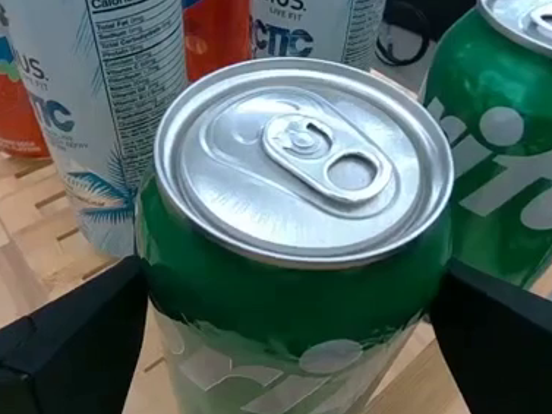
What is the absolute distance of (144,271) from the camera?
9.8 cm

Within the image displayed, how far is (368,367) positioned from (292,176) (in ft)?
0.133

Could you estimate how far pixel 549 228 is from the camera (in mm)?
147

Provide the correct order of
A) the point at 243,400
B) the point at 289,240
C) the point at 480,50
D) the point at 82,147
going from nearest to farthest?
the point at 289,240, the point at 243,400, the point at 480,50, the point at 82,147

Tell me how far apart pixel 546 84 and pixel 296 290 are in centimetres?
8.7

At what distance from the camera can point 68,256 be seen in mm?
213

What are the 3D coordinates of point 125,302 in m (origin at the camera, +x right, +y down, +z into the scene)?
(-0.028, 0.018, 0.088)

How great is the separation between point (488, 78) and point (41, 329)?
0.387ft

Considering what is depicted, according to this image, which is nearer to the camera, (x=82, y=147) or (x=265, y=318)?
(x=265, y=318)

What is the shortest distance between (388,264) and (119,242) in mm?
148

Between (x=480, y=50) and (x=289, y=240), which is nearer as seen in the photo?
(x=289, y=240)

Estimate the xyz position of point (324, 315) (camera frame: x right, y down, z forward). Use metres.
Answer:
(0.008, 0.018, 0.078)

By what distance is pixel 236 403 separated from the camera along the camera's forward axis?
0.099 m

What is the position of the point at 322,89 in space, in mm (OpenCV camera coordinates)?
(10, -25, 100)

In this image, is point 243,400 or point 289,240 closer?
point 289,240

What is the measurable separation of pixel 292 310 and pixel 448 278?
0.038 metres

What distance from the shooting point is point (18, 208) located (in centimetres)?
23.0

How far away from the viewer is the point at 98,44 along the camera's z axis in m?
0.131

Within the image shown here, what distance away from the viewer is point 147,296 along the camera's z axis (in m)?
0.101

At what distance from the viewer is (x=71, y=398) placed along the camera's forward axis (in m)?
0.069

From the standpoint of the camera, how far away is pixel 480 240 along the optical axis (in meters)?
0.155

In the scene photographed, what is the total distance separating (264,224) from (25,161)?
0.732 feet

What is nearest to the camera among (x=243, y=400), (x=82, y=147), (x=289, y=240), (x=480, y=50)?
(x=289, y=240)
